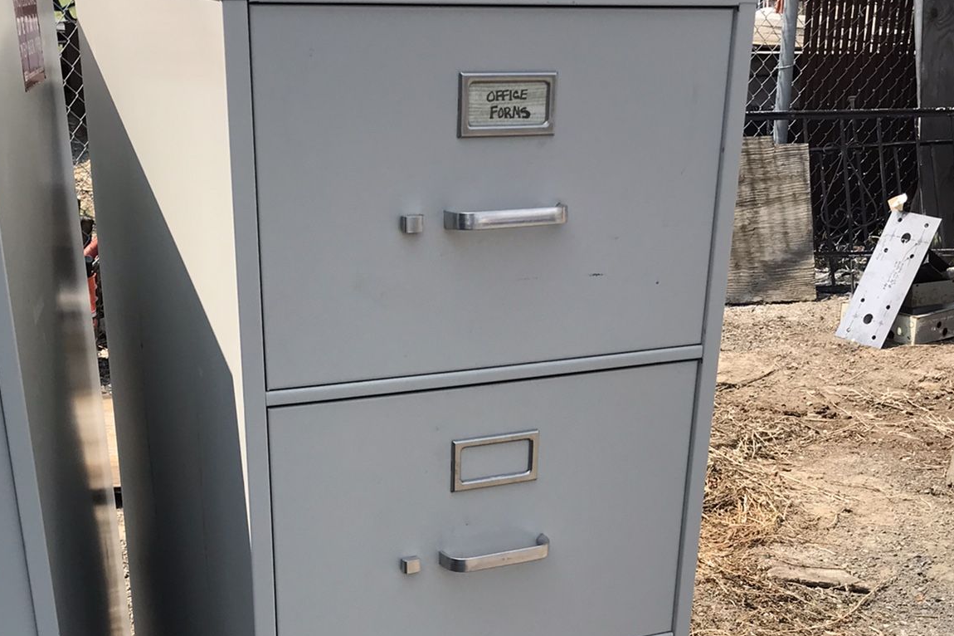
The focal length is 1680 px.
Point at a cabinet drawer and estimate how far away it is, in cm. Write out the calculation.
Pixel: (434, 173)
Opposite edges: (261, 216), (715, 154)
Apparent span = √((715 - 261)² + (216 - 154)²) = 458 px
Actual span ≈ 39.0 cm
Depth = focal length · actual span / apparent span = 1680 · 39.0 / 458 = 143.1 cm
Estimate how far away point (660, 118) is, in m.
1.47
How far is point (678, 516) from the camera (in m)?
1.64
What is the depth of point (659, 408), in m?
1.58
